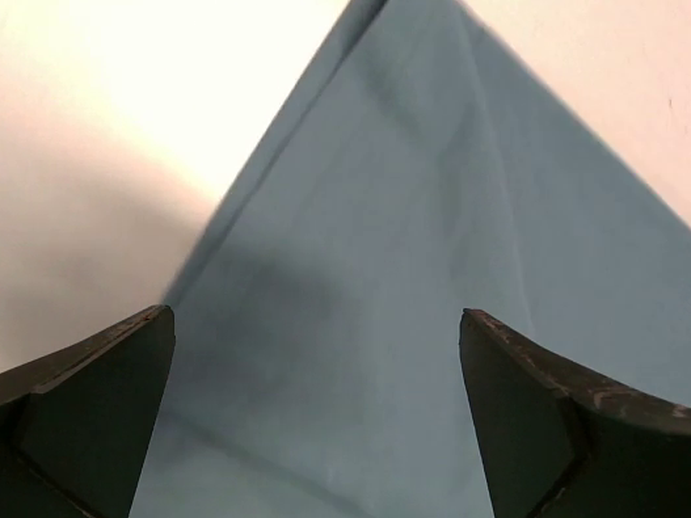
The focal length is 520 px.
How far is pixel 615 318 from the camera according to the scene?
294 mm

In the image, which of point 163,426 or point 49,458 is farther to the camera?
point 163,426

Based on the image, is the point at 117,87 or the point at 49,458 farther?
the point at 117,87

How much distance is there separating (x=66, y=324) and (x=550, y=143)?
0.786ft

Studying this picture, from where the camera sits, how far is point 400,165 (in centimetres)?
23.8

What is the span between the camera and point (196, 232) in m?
0.217

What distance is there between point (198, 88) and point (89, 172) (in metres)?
0.055

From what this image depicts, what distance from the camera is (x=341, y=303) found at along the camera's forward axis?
24.2 centimetres

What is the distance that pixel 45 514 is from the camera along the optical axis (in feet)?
0.277

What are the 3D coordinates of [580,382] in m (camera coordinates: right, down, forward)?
(0.041, 0.022, 0.091)

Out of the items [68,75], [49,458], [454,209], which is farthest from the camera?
[454,209]

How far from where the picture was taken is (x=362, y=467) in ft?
0.858

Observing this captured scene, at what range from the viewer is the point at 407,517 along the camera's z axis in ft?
0.904

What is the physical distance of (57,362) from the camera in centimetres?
9.9

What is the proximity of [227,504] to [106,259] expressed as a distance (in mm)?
130

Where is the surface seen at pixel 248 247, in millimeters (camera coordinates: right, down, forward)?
(-42, -5, 225)

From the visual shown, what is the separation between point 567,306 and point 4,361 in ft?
0.890

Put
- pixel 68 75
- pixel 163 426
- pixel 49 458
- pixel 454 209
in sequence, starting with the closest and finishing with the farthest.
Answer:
pixel 49 458 < pixel 68 75 < pixel 163 426 < pixel 454 209

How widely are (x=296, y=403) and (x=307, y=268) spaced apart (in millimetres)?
66

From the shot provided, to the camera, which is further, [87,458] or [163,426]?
[163,426]

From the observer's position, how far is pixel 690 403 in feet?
1.070

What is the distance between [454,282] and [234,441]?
131mm

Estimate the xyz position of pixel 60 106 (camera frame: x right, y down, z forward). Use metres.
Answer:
(-0.109, -0.058, 0.193)
